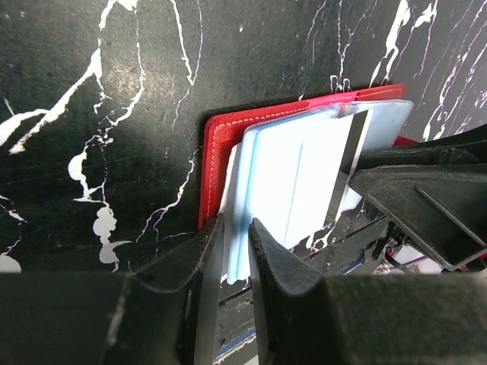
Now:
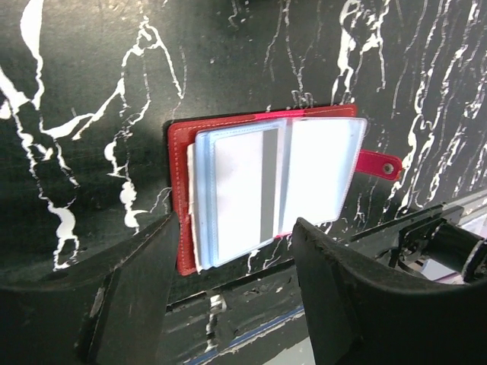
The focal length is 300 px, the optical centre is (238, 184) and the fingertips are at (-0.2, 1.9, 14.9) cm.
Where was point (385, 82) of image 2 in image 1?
[423, 67]
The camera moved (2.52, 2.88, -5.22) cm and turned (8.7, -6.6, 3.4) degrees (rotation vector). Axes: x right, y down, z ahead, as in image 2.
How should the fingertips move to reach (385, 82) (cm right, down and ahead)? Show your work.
In image 1: (423, 67)
Lens distortion: small
Corrected for the turn = (423, 67) rotated by (-8.7, 6.6, -3.4) degrees = (457, 98)
Disparity in x = 457 − 385 = 72 px
Pixels from centre = 457 − 238 = 219 px
Depth = (focal length × move right − pixels from centre × move ahead) ÷ disparity = (300 × 2.52 − 219 × (-5.22)) ÷ 72 = (756 − (-1143.18)) ÷ 72 = 1899.18 ÷ 72 = 26.4 cm
Right of the camera ≈ 13.1 cm
Down from the camera ≈ -9.1 cm
From the fingertips = (right, down, depth) − fingertips = (13.1, -9.1, 26.4) − (-0.2, 1.9, 14.9) = (13.3, -11.0, 11.5) cm
Between the fingers? no
